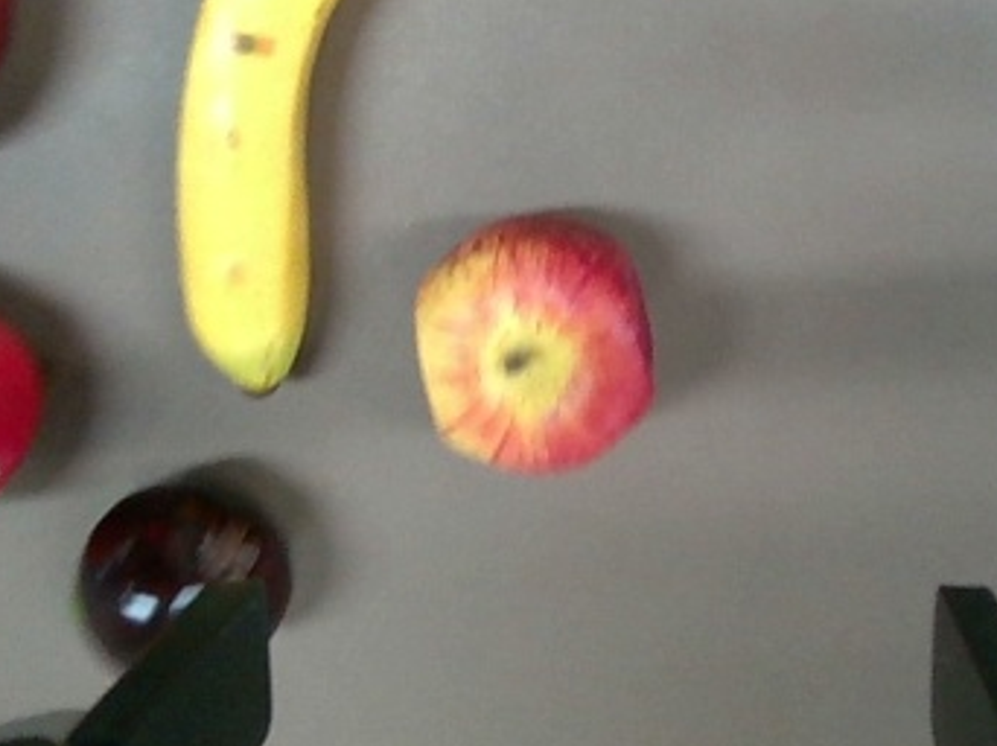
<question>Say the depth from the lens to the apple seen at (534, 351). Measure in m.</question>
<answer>0.299 m</answer>
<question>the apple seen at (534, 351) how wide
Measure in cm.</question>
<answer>6.2 cm</answer>
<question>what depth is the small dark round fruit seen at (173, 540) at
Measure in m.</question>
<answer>0.324 m</answer>
